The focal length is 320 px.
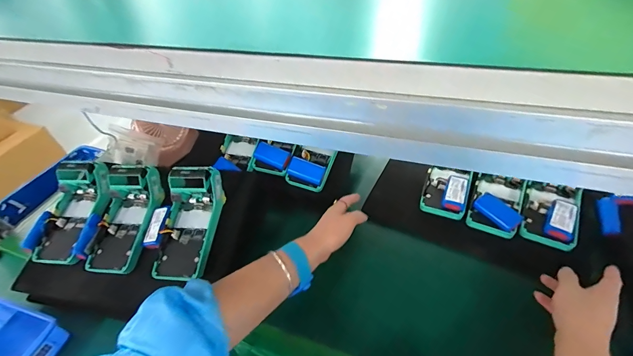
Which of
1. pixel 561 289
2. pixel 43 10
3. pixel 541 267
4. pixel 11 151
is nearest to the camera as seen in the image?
pixel 561 289

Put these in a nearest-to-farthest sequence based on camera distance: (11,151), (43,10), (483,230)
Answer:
(483,230), (43,10), (11,151)

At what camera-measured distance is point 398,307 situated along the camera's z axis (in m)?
0.48

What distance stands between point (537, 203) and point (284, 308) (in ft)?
1.48

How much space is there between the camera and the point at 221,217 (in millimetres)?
509

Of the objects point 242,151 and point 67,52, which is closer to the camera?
point 67,52

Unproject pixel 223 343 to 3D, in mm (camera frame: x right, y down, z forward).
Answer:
(-94, 167, 321)

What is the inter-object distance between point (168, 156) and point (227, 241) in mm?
356

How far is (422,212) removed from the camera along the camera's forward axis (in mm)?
566

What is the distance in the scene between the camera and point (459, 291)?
47.6 centimetres

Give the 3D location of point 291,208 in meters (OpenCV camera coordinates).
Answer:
(-0.047, 0.059, 0.606)

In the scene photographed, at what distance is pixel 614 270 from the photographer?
1.436 ft

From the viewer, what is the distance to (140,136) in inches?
23.96

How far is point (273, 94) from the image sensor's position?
18.8 centimetres

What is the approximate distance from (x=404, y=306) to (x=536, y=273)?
19.7 centimetres

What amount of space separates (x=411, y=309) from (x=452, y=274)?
3.42 inches

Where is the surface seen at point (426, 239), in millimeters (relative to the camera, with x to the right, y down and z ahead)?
(188, 105, 547)

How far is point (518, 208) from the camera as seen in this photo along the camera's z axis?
535mm

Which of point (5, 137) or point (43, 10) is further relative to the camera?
point (5, 137)

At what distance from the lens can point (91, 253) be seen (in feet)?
1.59

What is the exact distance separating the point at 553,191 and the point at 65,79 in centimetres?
69.1

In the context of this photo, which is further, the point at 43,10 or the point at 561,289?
the point at 43,10

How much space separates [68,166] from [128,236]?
0.17 metres
